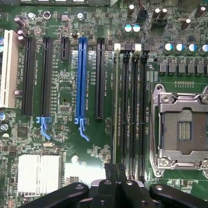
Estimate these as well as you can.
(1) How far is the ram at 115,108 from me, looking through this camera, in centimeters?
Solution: around 19.3 centimeters
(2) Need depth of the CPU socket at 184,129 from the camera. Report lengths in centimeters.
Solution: around 18.7 centimeters
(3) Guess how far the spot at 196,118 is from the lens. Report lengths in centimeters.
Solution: around 18.6 centimeters
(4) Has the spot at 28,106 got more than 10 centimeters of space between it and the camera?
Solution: yes
